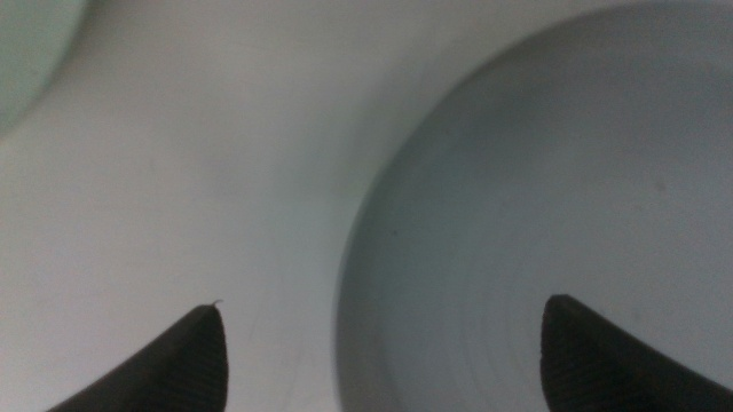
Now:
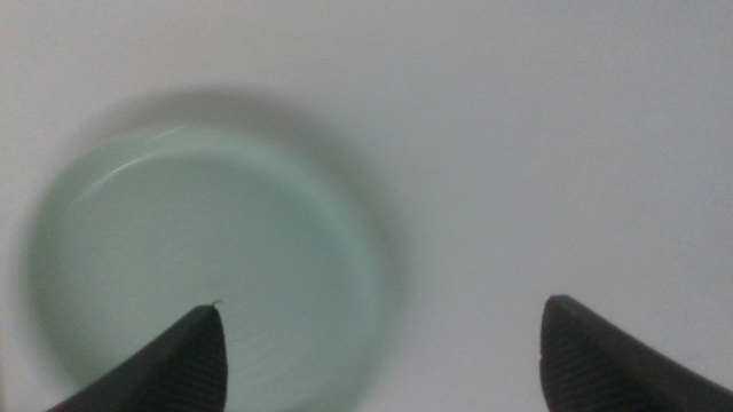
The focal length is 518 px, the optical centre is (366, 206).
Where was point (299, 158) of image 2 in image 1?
out of view
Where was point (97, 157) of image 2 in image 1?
out of view
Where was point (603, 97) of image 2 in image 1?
out of view
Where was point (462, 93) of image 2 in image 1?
out of view
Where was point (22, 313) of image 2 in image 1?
out of view
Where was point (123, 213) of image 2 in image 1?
out of view
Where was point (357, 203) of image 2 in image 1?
out of view
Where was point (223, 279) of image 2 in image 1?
out of view
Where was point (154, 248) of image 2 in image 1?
out of view
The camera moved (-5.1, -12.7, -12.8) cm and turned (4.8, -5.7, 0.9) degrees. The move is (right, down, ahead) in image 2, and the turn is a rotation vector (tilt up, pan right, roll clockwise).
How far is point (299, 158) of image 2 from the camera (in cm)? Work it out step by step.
In image 1: out of view, so can't triangulate
Estimated depth: about 27.1 cm
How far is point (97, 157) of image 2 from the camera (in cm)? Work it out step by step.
In image 1: out of view, so can't triangulate
Estimated depth: about 27.3 cm
